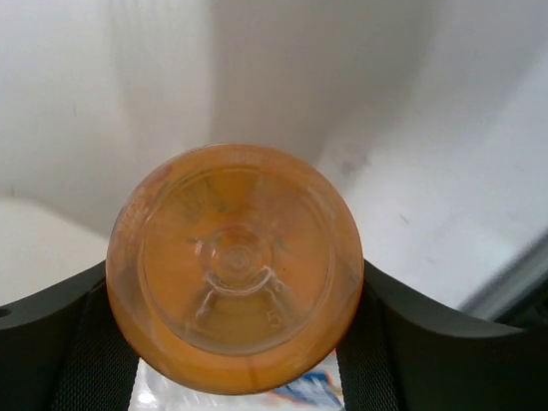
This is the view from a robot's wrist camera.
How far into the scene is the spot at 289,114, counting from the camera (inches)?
6.5 in

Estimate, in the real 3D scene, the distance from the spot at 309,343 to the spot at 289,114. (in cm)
10.3 cm

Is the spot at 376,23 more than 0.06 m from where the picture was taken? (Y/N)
Y

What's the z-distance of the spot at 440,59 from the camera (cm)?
14.7 cm

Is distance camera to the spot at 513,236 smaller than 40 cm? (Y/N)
Y

